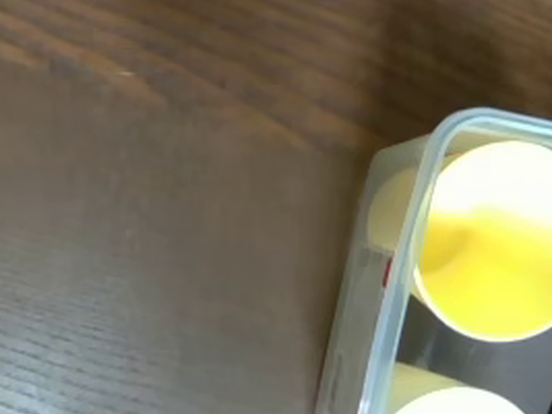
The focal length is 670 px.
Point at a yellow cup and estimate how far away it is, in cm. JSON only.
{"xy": [511, 230], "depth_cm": 30.2}
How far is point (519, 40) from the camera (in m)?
0.35
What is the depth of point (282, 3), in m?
0.33
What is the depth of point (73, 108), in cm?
31.8
